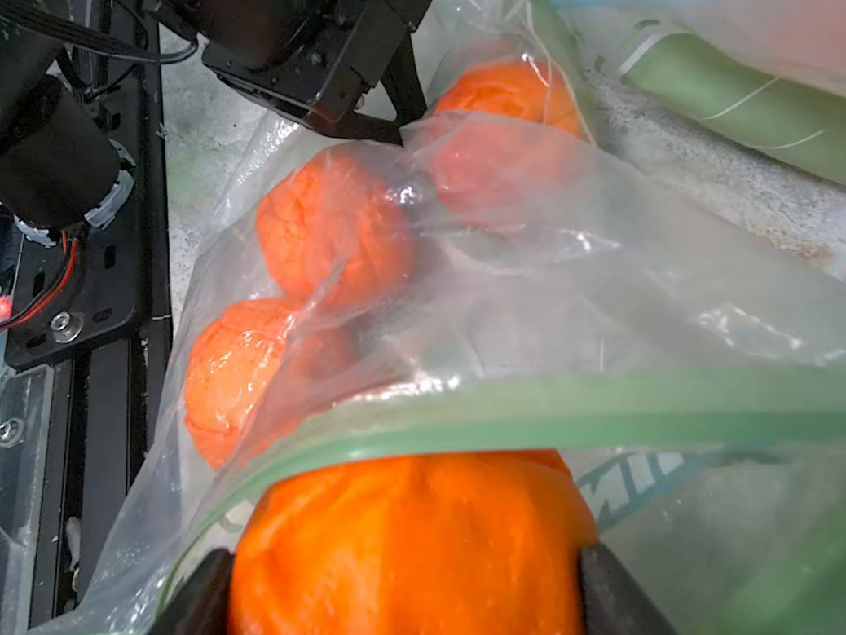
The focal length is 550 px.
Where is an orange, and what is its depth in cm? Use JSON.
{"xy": [337, 243], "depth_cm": 19.9}
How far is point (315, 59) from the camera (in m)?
0.206
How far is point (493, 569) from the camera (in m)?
0.071
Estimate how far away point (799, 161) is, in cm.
23.6
